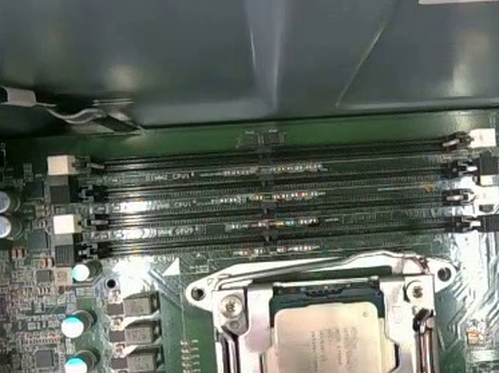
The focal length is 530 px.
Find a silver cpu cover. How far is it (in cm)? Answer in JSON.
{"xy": [311, 328], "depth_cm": 19.4}
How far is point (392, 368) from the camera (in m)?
0.20
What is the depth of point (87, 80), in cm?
14.4
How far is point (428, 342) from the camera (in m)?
0.20
